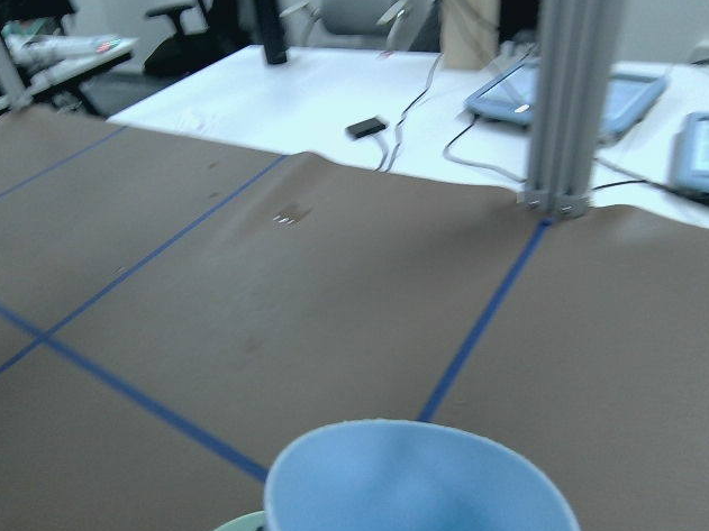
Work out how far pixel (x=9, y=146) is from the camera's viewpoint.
approx. 1077 millimetres

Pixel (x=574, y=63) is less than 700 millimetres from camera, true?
yes

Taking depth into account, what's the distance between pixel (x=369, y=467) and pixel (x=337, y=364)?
approx. 282 millimetres

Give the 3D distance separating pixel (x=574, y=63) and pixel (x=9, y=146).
approx. 1102 millimetres

